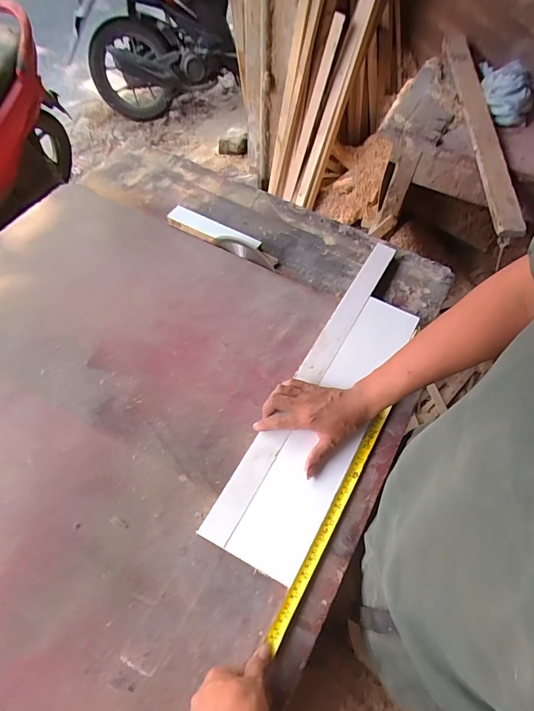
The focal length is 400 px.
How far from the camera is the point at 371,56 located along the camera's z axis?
1.592m

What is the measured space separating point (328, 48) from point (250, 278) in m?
1.117

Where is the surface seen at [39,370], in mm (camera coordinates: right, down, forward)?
(-370, 30, 687)

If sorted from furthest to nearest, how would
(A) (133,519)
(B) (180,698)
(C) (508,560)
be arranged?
(A) (133,519) → (B) (180,698) → (C) (508,560)

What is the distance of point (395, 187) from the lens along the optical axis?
141.6cm

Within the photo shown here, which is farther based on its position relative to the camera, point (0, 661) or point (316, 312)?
point (316, 312)

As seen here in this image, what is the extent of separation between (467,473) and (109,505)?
1.556ft

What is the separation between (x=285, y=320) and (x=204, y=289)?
167 mm

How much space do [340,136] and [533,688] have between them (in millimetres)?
2033

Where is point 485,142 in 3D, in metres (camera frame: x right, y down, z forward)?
(0.685, -0.652, 1.286)

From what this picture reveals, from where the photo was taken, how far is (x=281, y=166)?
1.947 meters

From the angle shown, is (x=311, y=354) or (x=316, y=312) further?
(x=316, y=312)

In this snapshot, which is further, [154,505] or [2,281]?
[2,281]

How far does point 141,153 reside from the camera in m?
1.028

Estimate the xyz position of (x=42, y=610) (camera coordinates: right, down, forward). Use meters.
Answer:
(-0.276, 0.316, 0.481)

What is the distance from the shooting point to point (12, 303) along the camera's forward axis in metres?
0.780

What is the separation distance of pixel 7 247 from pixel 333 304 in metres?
0.654

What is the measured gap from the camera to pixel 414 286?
0.789 m

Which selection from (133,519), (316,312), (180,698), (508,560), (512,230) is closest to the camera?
(508,560)

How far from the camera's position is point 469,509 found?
0.911 feet

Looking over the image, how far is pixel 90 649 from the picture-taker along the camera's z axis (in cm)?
45.8

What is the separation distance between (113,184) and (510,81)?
48.67 inches

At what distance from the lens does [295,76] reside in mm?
1656
